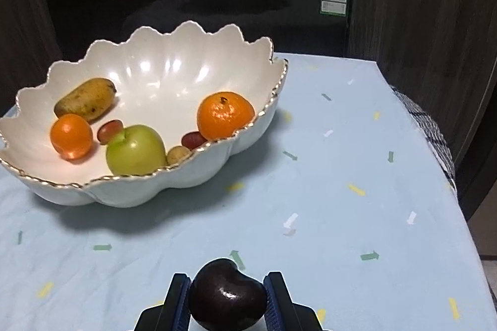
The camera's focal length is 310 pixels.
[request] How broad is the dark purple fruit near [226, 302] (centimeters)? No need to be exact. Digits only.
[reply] 3
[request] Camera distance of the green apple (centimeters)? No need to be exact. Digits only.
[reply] 22
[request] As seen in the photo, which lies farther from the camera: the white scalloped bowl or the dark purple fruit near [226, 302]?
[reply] white scalloped bowl
